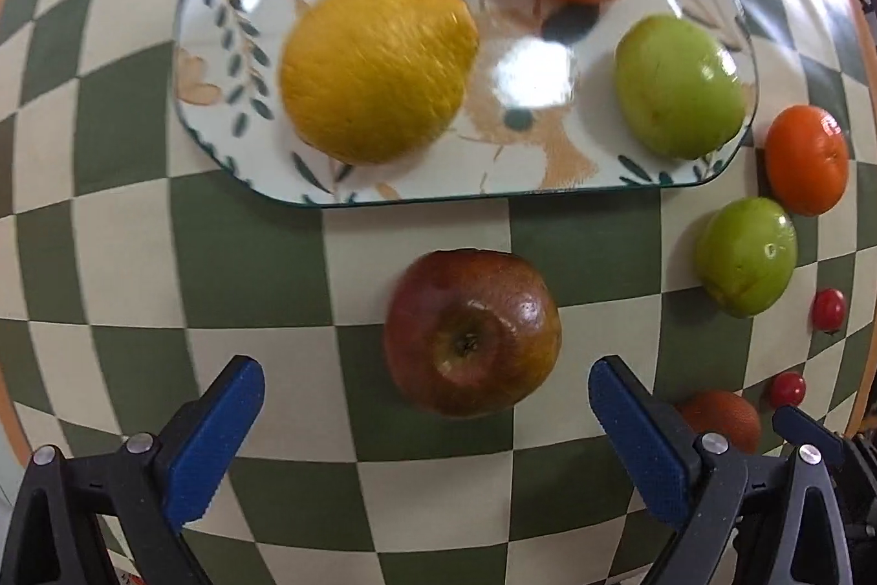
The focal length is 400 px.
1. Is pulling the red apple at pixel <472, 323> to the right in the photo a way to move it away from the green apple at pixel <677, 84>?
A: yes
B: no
B
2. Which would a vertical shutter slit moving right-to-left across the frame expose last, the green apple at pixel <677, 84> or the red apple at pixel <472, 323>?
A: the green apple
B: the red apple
B
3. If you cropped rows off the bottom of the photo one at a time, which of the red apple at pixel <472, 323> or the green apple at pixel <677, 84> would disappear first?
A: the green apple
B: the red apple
B
